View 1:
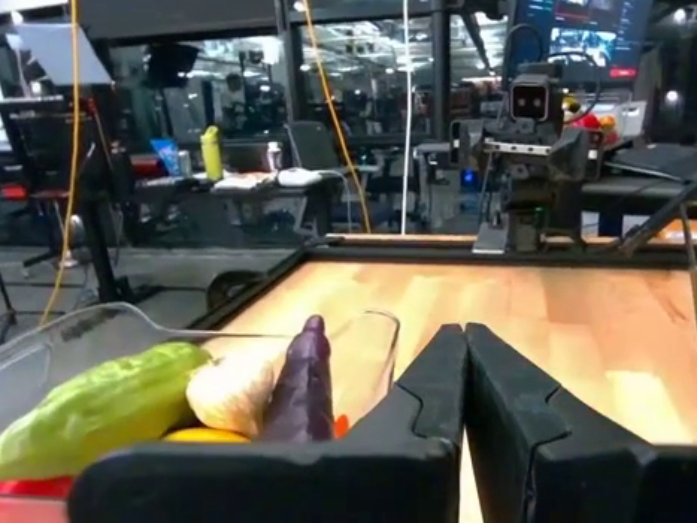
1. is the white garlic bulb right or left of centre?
left
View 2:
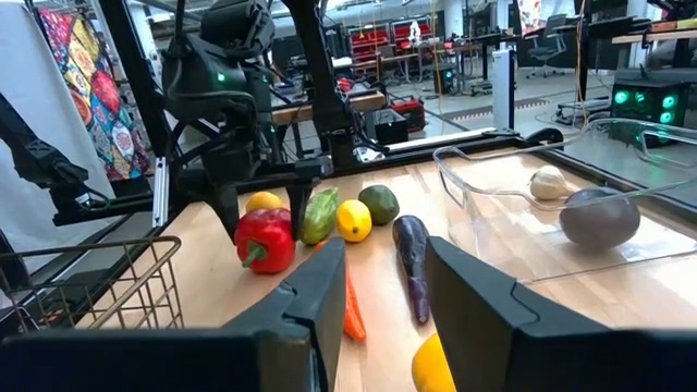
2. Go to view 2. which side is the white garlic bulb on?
right
